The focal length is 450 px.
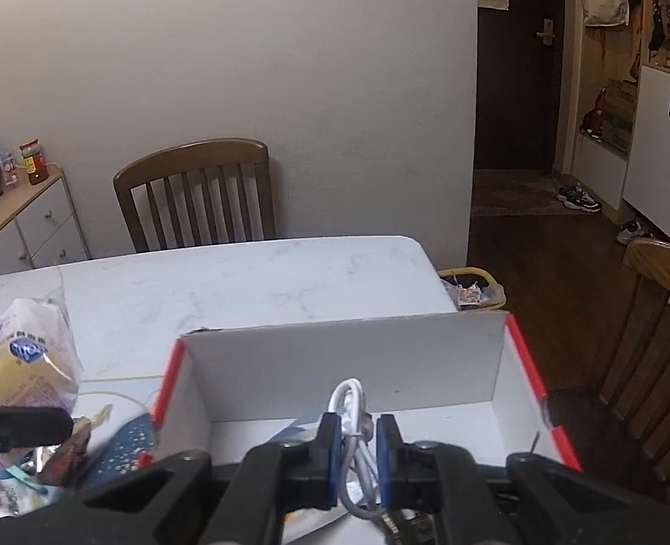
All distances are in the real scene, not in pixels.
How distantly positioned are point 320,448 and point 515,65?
10.116 feet

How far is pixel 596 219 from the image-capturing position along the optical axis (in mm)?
2386

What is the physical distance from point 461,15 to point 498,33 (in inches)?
68.75

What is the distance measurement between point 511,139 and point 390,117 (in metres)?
1.965

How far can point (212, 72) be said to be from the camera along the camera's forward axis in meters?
1.153

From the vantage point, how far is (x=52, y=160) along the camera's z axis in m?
1.233

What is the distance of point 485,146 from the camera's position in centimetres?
286.1

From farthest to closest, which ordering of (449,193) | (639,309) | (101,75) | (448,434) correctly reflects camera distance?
(639,309), (449,193), (101,75), (448,434)

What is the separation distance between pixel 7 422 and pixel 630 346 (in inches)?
70.74

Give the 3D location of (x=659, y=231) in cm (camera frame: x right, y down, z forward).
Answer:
(170.8, -26.2, 195.2)

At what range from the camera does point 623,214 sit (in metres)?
2.223

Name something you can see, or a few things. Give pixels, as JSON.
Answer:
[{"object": "coiled white cable", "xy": [356, 438]}]

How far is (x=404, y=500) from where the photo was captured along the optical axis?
93 mm

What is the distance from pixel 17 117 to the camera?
3.740 ft

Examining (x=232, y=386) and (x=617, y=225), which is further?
(x=617, y=225)

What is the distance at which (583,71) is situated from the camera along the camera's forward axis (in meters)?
2.410

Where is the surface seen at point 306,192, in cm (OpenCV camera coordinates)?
(-8.6, -24.1, 135.8)

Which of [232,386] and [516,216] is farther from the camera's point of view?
[516,216]
